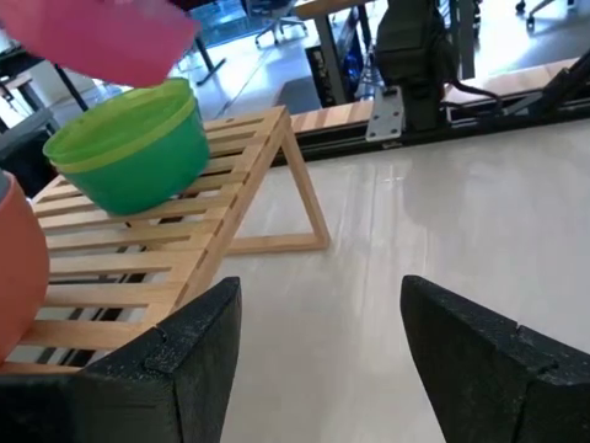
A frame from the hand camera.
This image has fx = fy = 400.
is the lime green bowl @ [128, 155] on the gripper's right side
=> No.
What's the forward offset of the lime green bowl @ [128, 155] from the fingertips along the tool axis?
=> 17.5 cm.
